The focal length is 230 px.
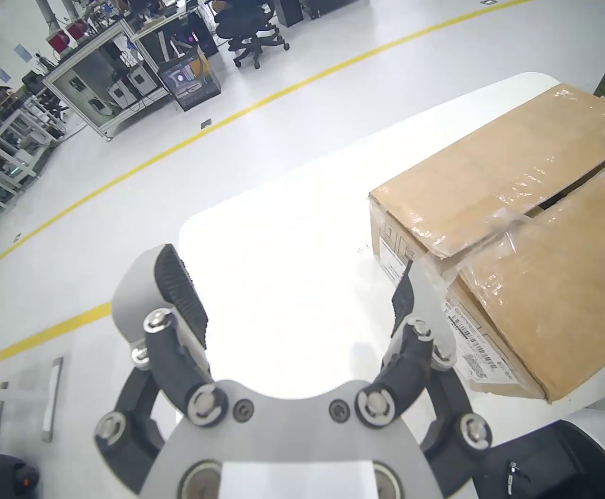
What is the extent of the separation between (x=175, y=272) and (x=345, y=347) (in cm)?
31.3

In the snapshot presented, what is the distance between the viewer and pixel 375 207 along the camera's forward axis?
0.890 feet

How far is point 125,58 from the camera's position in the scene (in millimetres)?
2672

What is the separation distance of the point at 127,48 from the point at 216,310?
4.06m

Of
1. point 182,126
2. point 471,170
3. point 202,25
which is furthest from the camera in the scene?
point 202,25

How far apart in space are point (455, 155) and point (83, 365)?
1944 millimetres

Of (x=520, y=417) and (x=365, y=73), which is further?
(x=365, y=73)

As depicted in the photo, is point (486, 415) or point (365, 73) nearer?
point (486, 415)

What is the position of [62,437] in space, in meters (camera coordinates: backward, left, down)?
(-1.086, 1.285, 1.026)

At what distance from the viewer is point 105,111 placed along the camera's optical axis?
2.60 metres

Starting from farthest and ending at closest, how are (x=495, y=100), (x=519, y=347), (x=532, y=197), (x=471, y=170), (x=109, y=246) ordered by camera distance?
1. (x=109, y=246)
2. (x=495, y=100)
3. (x=471, y=170)
4. (x=532, y=197)
5. (x=519, y=347)

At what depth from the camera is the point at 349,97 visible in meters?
1.66

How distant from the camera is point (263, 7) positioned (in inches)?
90.18

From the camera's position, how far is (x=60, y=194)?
253.7 cm

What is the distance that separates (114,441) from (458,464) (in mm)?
101

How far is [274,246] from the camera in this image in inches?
18.79

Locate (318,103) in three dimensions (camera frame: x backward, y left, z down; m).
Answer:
(-1.738, -0.195, -1.170)

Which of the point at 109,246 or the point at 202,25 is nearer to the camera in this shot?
the point at 109,246

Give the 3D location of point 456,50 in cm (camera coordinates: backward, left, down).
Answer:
(-156.5, -124.3, -154.0)

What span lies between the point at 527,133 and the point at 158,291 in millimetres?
391

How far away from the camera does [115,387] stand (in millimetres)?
1135

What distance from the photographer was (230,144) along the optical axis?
1.84 meters

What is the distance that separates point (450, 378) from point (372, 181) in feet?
1.49
